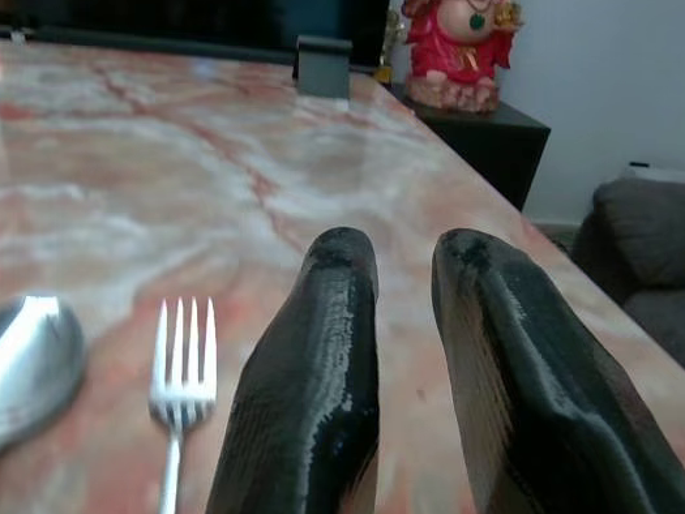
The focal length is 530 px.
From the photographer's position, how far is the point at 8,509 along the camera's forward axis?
144 mm

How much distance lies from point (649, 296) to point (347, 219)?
3.219 ft

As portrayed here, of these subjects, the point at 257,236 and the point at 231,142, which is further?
the point at 231,142

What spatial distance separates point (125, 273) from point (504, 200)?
29.0 cm

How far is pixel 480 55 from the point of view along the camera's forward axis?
1654mm

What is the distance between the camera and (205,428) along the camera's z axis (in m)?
0.181

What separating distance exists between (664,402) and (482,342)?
0.695 ft

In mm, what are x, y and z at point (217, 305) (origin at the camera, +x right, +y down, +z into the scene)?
(-58, 23, 241)

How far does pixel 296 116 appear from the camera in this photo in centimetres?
56.9

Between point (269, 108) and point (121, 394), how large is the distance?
45.1 centimetres

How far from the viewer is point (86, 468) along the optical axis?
0.519 ft

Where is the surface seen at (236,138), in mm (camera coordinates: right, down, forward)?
(-95, -106, 470)

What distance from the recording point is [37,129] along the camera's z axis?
42.4cm

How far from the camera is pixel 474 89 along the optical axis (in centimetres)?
165.8

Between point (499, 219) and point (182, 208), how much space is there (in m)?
0.219

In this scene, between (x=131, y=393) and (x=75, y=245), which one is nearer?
(x=131, y=393)

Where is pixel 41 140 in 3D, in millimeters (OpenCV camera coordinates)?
(-237, -92, 404)

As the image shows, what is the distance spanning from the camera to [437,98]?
1640 mm

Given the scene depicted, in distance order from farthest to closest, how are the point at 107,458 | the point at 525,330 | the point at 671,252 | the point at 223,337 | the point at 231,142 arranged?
the point at 671,252, the point at 231,142, the point at 223,337, the point at 107,458, the point at 525,330

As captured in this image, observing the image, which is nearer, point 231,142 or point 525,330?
point 525,330

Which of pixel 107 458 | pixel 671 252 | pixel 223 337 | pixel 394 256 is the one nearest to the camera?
pixel 107 458

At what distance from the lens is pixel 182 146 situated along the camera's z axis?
1.409ft

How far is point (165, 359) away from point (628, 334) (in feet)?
0.765
